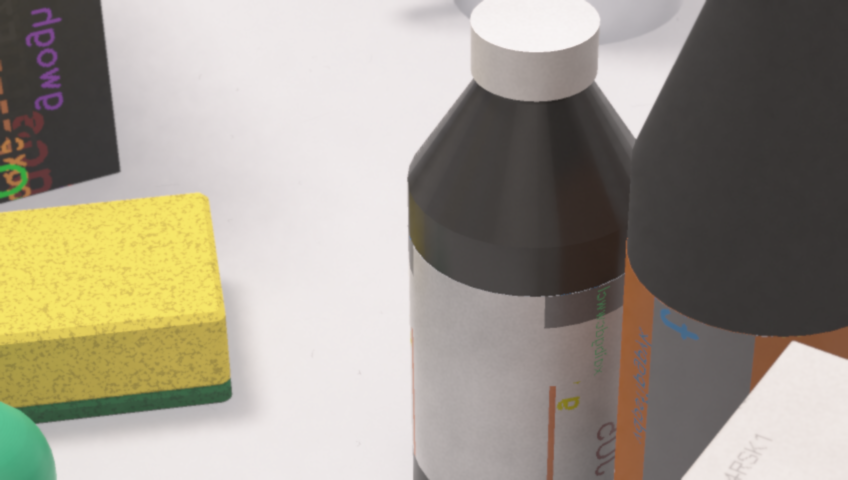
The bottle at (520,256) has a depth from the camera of 0.479 meters.
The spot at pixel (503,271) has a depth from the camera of 0.482 meters.
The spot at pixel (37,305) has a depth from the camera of 0.573 meters.
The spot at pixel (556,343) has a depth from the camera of 0.493 meters.
